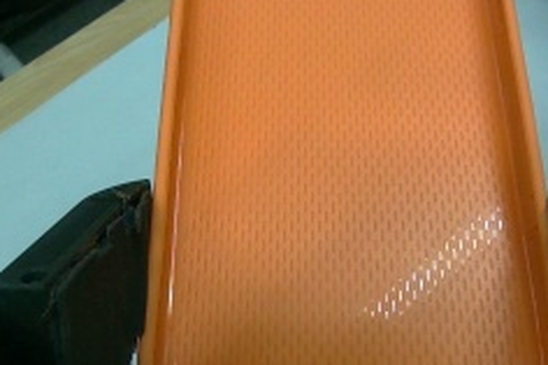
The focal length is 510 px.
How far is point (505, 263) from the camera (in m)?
0.091
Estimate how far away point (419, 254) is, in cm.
9.3
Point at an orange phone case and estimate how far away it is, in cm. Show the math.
Position in the image: (349, 205)
Edge pixels: (156, 184), (542, 184)
Size in the image = 542 - 156 = 386 px
True size ≈ 7.0 cm
Distance = focal length * true size / size in the image = 510 * 7.0 / 386 = 9.2 cm
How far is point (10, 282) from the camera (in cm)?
6.3
